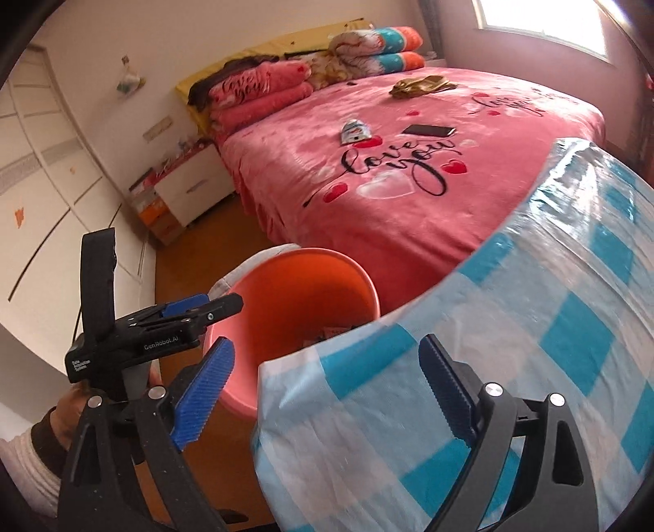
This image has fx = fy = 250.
- For this image, determine the depth of the pink bed near <368, 213>. Answer in centimeters.
- 37.3 centimeters
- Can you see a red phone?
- no
- What is the direct line distance between the spot at <348, 466> and the spot at <254, 442> (centimeters)?
- 6.1 centimeters
- How much distance separates the camera from the spot at <371, 291> (centimeters)?
- 26.4 centimeters
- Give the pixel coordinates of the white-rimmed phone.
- This image doesn't seem to have a white-rimmed phone in it.
- What's the distance to the phone from the camera position (centimeters)?
- 55.7 centimeters
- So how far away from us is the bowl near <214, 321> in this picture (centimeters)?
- This photo doesn't show any bowl.
